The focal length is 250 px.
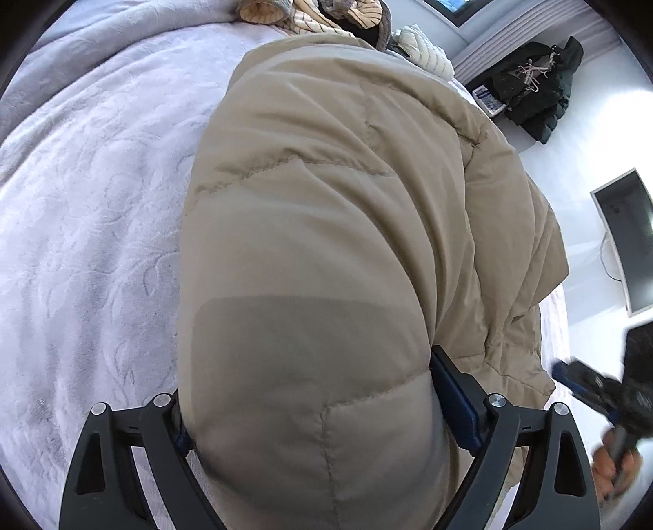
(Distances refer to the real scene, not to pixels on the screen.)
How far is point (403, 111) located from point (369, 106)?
0.066 feet

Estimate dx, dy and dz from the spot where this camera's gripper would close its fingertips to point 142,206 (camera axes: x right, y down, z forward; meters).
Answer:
(-0.127, -0.082, 0.000)

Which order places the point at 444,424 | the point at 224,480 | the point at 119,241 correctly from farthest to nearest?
1. the point at 119,241
2. the point at 444,424
3. the point at 224,480

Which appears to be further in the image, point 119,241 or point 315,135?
point 119,241

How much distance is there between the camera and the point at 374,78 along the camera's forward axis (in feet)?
0.33

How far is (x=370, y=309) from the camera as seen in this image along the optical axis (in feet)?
0.23

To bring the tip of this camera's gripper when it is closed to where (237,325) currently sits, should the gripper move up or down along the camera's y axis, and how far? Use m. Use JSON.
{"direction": "up", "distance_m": 0.022}

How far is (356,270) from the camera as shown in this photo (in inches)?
2.84

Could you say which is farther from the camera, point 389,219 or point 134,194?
point 134,194

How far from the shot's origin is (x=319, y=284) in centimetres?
6.7

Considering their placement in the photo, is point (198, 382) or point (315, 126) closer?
point (198, 382)

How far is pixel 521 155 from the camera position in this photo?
4.186 feet

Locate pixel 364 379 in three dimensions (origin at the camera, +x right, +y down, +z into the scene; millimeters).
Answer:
(9, 29, 67)

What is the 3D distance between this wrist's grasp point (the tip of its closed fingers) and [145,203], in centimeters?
15.1

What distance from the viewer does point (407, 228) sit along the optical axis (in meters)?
0.09

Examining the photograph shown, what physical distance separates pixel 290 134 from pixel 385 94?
61 mm

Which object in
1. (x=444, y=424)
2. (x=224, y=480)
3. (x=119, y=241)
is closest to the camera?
(x=224, y=480)

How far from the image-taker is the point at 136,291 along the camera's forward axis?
113 millimetres

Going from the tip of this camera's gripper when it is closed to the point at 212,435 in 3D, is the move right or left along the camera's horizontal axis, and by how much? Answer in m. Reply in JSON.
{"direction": "left", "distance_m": 0.034}

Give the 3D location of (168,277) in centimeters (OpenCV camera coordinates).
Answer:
(-9.4, 0.1, 12.5)

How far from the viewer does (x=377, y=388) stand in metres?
0.07

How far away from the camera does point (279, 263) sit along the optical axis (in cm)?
6.6

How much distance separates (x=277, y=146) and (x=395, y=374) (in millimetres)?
85

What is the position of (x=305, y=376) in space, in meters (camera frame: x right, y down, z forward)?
(-0.006, 0.026, 0.062)

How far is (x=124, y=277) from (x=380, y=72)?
0.18m

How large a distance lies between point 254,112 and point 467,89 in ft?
6.03
